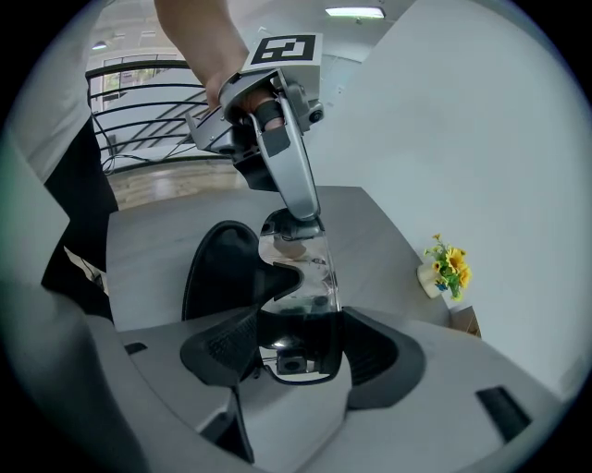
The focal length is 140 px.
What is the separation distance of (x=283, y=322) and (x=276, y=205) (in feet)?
0.713

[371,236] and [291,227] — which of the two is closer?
[291,227]

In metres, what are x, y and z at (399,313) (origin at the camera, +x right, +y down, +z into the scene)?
(0.226, 0.172, 0.253)

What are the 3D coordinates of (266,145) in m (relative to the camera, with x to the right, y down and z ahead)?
(-0.025, -0.071, 0.095)

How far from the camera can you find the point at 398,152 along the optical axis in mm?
444

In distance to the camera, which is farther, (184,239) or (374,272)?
(374,272)

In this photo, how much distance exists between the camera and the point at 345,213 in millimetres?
376

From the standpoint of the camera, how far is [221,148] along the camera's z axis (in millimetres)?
118

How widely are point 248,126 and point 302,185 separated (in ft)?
0.308

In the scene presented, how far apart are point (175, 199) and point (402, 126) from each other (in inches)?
29.37

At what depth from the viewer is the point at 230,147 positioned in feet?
0.397

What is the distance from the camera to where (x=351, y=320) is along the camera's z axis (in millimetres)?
74

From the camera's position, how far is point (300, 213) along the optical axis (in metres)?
0.118

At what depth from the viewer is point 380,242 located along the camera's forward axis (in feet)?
1.268

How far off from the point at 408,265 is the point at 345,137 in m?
0.623

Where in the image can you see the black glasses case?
(217,268)

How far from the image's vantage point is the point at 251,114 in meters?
0.096

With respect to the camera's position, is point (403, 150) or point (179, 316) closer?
point (179, 316)
